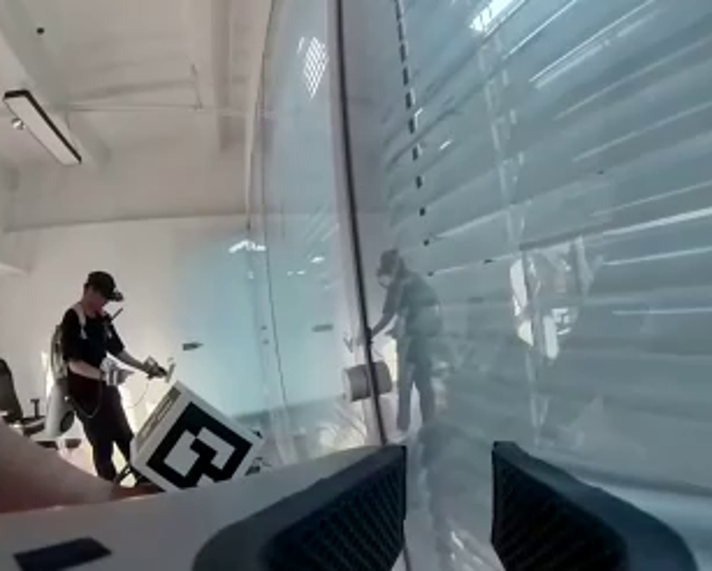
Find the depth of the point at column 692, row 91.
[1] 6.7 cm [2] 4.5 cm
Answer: 1
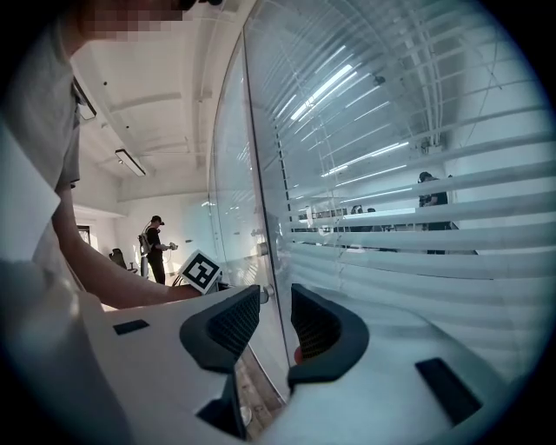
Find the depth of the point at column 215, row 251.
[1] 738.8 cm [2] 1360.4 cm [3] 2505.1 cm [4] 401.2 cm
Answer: 4
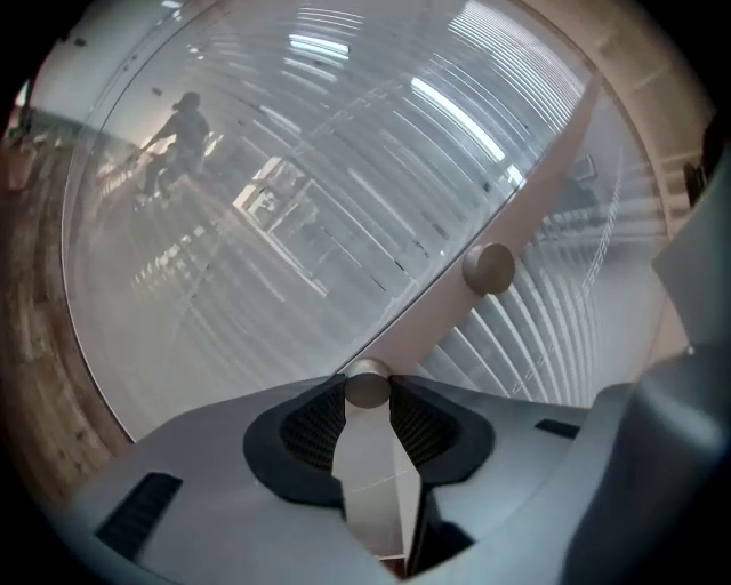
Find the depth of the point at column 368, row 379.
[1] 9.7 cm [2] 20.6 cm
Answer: 1
